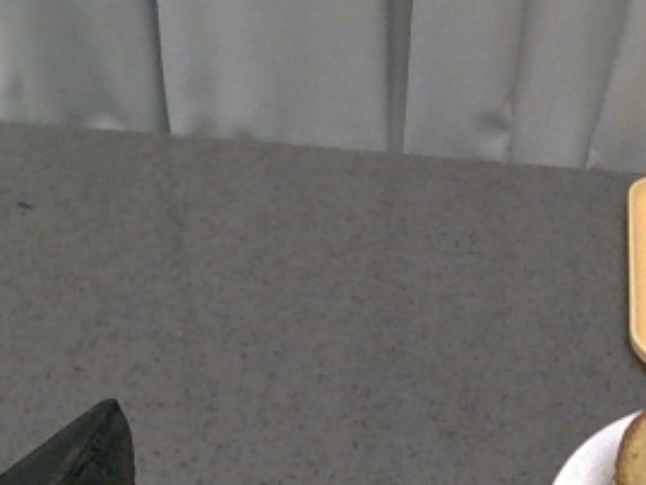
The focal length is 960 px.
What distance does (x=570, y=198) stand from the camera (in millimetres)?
702

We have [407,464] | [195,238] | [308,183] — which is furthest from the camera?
[308,183]

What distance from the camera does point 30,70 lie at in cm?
78.1

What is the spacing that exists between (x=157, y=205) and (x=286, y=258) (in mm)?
117

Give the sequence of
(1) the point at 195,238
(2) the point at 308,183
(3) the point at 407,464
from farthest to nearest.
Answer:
1. (2) the point at 308,183
2. (1) the point at 195,238
3. (3) the point at 407,464

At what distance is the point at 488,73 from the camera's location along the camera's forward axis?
70.2 centimetres

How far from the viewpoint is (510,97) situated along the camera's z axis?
2.342 feet

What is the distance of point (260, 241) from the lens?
657mm

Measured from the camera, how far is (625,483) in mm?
378

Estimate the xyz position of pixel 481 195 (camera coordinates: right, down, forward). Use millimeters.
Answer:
(118, -35, 707)

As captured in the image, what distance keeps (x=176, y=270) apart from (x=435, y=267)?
0.166 meters

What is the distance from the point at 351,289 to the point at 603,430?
0.209 metres

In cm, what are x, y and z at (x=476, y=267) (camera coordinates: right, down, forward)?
(10.2, 1.7, 62.5)

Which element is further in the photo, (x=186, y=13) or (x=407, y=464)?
(x=186, y=13)

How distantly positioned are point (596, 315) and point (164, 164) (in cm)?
35.3

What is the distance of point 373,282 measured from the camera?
2.012 ft

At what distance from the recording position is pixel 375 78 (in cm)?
72.9

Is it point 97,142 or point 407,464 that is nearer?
point 407,464

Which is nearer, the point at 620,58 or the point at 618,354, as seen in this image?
the point at 618,354

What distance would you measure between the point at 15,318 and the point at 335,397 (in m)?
0.202

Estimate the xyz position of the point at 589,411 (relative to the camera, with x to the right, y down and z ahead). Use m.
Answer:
(0.144, 0.092, 0.505)

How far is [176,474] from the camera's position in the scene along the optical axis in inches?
18.70

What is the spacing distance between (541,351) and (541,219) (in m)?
0.154
